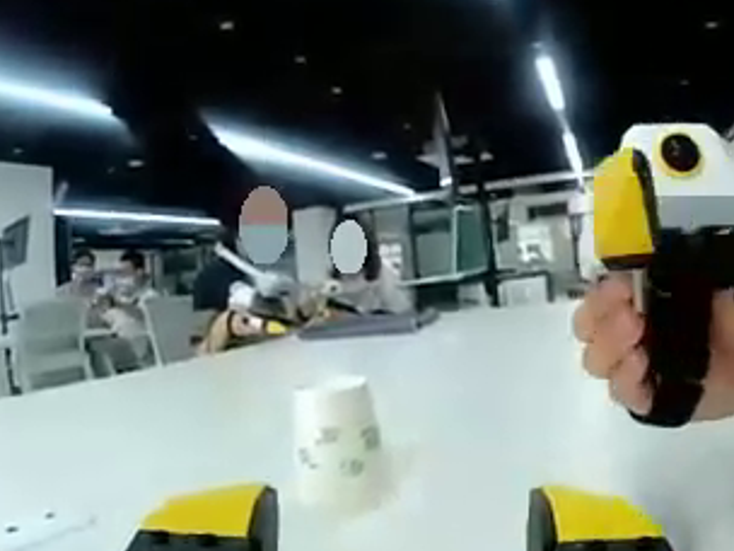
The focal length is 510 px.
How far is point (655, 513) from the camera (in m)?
0.24
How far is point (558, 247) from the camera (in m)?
5.21
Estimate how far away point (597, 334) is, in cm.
23.2
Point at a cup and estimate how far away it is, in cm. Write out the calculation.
Position in the image: (341, 470)
Opposite edges: (295, 444), (380, 444)
Size in the image = 380 - 295 = 85 px
True size ≈ 5.8 cm
Depth = focal length · true size / size in the image = 510 · 5.8 / 85 = 34.8 cm
